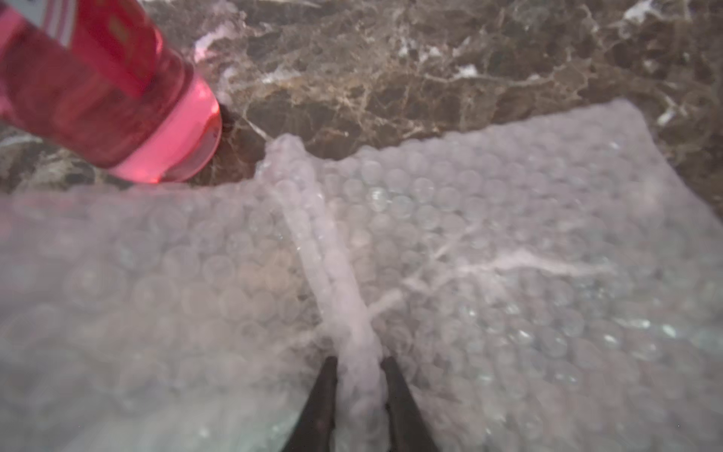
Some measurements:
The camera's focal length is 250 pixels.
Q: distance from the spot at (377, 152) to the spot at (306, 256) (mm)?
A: 53 millimetres
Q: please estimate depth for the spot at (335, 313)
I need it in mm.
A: 102 millimetres
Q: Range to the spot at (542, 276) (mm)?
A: 106 millimetres
